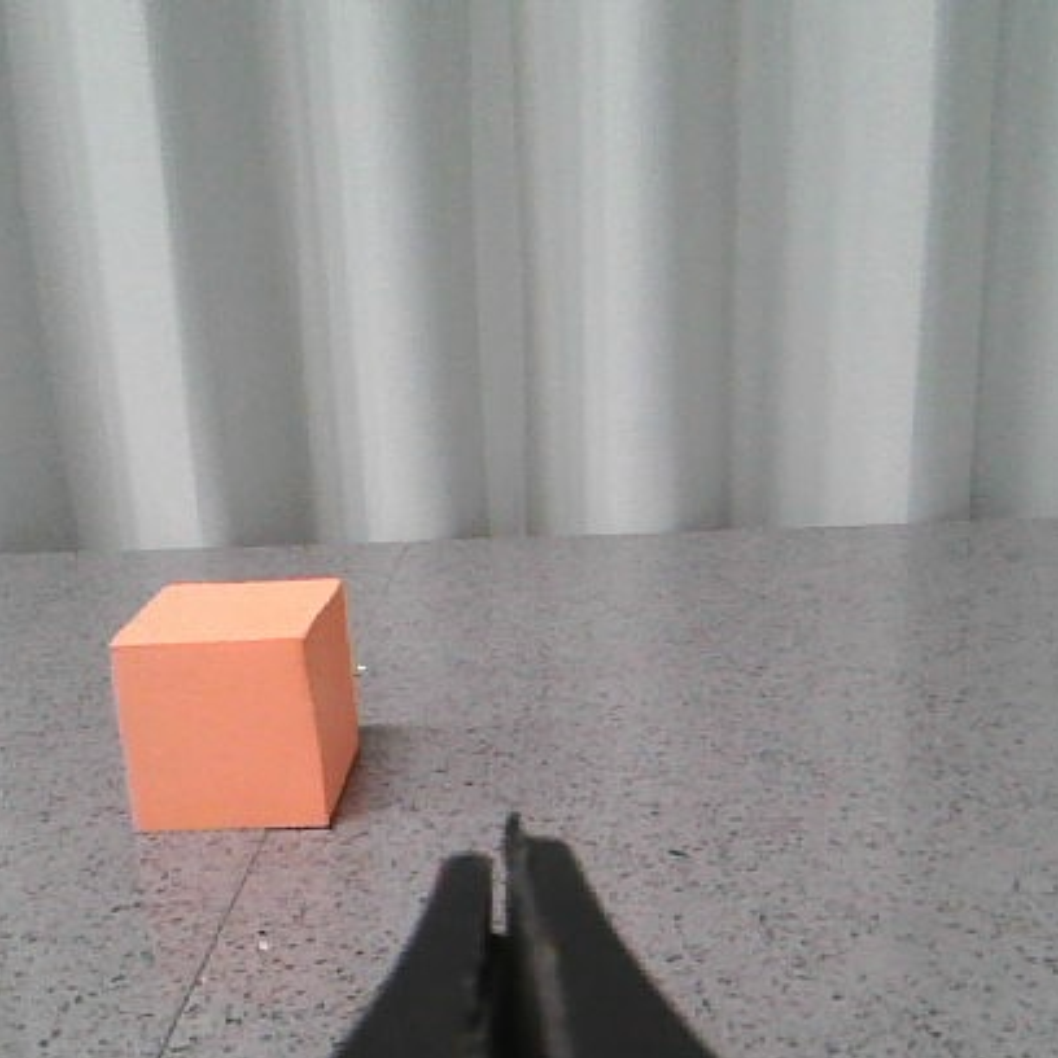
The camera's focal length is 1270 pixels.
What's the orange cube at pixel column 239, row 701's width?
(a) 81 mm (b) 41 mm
(a)
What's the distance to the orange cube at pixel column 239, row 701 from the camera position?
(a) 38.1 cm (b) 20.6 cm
(a)
